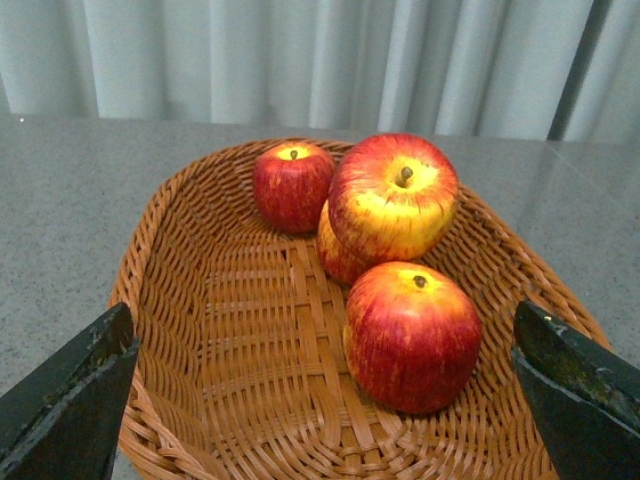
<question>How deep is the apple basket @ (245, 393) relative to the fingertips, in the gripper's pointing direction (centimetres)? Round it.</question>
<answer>About 9 centimetres along the axis.</answer>
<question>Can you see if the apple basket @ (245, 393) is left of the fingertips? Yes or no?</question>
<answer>Yes</answer>
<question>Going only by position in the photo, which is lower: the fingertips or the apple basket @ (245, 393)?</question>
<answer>The apple basket @ (245, 393) is lower in the photo.</answer>
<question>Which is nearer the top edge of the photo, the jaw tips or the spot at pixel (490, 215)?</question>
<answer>The spot at pixel (490, 215) is nearer the top of the photo than the jaw tips.</answer>
